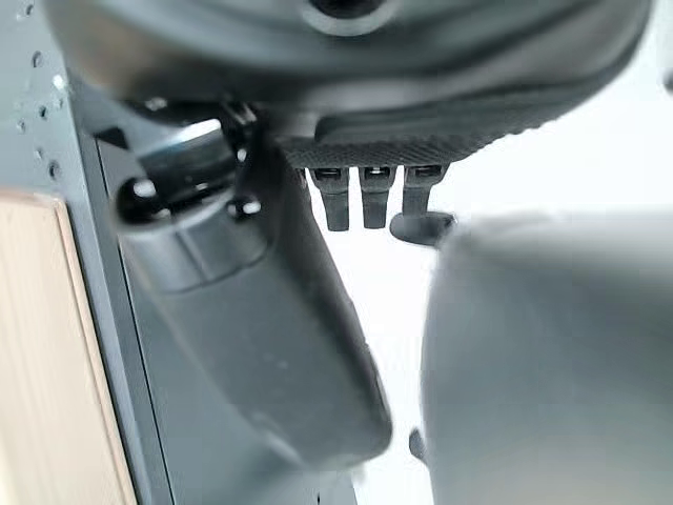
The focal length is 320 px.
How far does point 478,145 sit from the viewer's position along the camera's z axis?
0.07 meters

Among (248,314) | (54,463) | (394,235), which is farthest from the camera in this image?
(394,235)

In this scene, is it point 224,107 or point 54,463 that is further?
point 54,463

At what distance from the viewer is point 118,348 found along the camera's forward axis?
0.25 m

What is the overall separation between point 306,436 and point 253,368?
0.095 feet

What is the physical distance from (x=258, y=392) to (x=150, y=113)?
0.06 m

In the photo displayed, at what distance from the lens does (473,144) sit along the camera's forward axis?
7.3cm

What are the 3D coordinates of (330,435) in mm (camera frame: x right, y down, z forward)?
(-1, 47, 86)

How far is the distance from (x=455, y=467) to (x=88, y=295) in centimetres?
28.1

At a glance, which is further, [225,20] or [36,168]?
[36,168]

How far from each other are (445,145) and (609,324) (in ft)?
0.17

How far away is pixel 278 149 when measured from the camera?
0.06m

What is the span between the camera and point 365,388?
85 mm

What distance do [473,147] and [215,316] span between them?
0.230 feet

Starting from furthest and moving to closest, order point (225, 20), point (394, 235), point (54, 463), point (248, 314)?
point (394, 235) > point (54, 463) > point (248, 314) > point (225, 20)

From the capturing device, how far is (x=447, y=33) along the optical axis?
0.141 feet

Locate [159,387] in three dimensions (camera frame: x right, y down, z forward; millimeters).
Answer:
(-151, 110, 274)

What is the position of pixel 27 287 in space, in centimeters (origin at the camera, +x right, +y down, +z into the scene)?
(-21.0, 1.8, 21.6)

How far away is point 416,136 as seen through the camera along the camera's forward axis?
6.3 cm

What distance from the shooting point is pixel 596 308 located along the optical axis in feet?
0.22

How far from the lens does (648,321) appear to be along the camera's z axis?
62 millimetres

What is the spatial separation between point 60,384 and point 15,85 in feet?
0.78

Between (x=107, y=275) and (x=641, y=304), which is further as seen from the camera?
(x=107, y=275)
